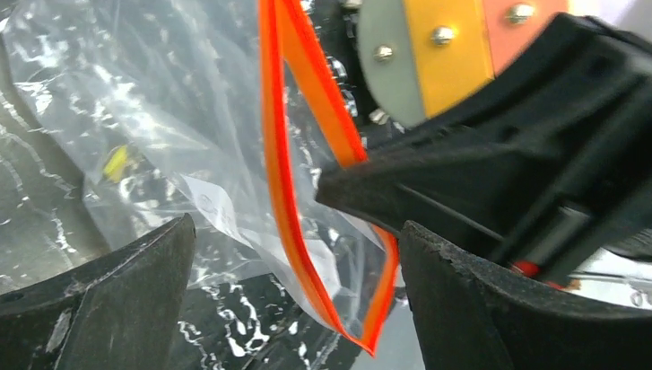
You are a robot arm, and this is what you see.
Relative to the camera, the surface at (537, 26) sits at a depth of 38 cm.
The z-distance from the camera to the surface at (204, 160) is 35 cm.
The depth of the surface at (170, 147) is 32 cm.
